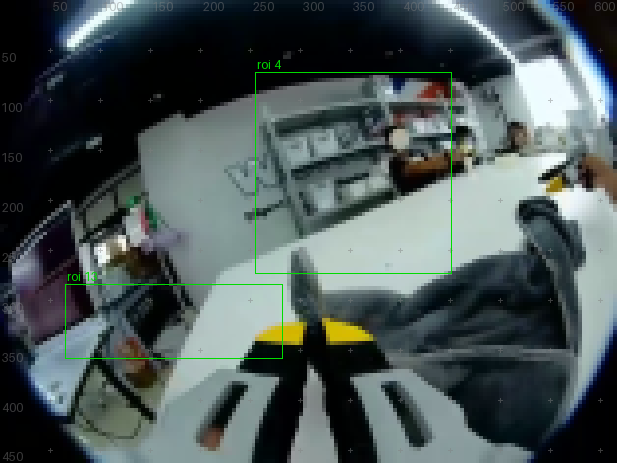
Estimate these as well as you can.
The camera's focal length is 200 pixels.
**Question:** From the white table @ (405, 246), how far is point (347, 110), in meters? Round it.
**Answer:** 2.4m

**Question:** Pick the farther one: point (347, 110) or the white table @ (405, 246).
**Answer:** Point (347, 110)

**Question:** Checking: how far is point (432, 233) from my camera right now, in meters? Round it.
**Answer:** 0.5m

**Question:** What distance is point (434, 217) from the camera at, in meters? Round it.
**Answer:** 0.6m

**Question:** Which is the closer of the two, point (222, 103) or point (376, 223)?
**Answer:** Point (376, 223)

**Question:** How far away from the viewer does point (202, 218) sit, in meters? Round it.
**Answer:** 2.2m

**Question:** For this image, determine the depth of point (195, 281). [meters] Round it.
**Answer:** 2.2m

